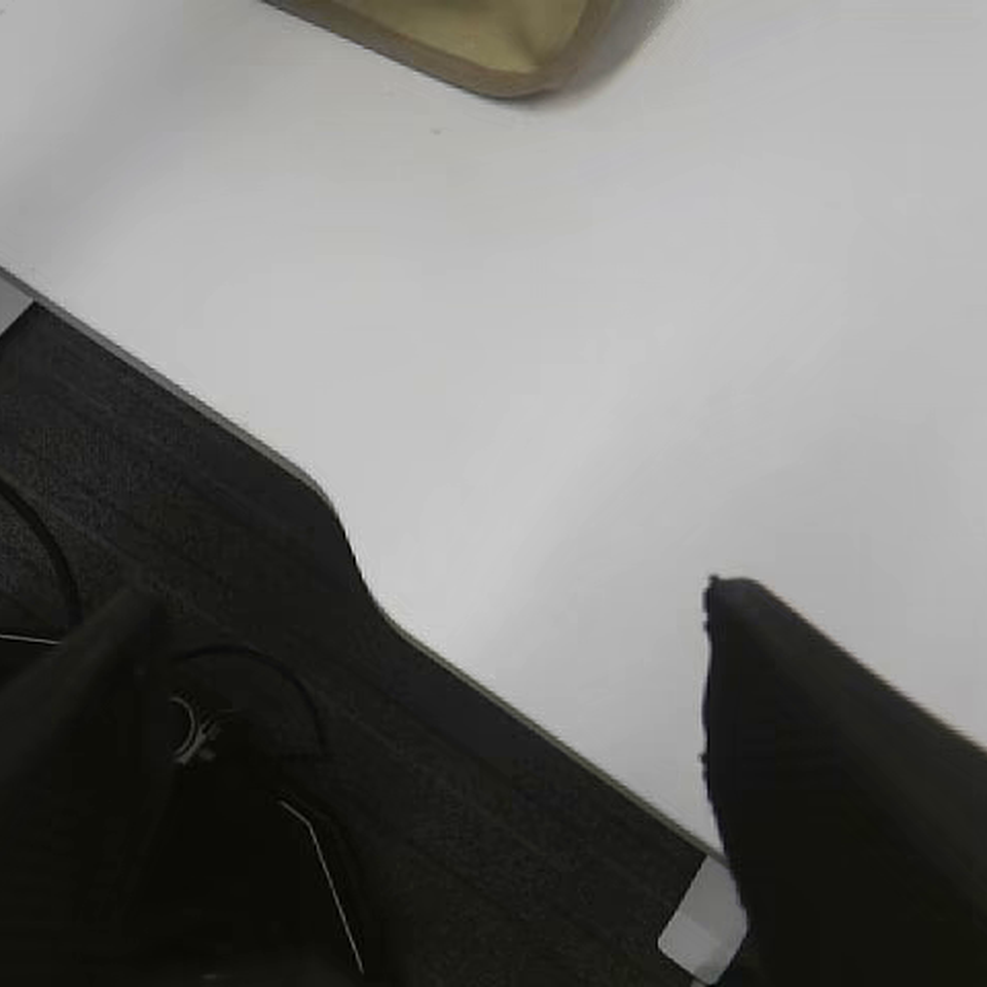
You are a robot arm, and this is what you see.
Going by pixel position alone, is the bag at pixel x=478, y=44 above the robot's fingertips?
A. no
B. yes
B. yes
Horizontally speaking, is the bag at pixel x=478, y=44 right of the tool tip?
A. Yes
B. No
A. Yes
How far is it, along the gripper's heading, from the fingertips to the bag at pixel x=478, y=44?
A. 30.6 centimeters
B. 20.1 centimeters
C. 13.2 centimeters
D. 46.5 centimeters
A. 30.6 centimeters
